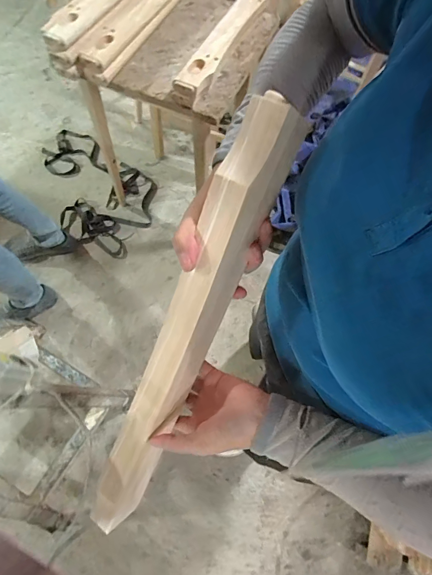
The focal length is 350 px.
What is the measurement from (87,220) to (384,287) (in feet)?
4.834

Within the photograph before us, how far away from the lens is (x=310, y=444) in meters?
0.323

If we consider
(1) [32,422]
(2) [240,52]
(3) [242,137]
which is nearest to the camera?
(3) [242,137]

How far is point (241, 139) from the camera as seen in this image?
0.884 feet

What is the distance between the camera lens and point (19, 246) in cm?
138.7

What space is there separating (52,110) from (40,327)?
119.5 cm

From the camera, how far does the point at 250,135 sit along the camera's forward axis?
0.267 meters

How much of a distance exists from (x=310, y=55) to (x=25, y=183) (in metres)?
1.560

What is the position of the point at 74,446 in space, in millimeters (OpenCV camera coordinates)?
(-400, 449, 1002)

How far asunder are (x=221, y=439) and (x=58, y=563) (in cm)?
107.6

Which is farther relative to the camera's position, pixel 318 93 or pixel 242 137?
pixel 318 93

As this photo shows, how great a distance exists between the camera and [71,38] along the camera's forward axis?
83.3cm

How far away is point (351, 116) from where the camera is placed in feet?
0.809

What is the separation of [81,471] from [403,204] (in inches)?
49.46

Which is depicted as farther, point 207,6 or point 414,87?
point 207,6

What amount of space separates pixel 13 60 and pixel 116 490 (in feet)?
8.080

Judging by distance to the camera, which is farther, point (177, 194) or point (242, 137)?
point (177, 194)

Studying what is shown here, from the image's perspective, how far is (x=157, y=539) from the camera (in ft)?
3.528

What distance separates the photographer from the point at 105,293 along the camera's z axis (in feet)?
4.590

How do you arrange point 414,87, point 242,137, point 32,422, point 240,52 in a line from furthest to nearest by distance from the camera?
point 32,422 > point 240,52 > point 242,137 > point 414,87

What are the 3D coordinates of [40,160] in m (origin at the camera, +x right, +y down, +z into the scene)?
(-0.826, -0.598, 1.669)

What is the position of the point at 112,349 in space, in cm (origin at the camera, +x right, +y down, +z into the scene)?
(-38.1, 22.8, 131.1)

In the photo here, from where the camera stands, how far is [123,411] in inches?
46.96
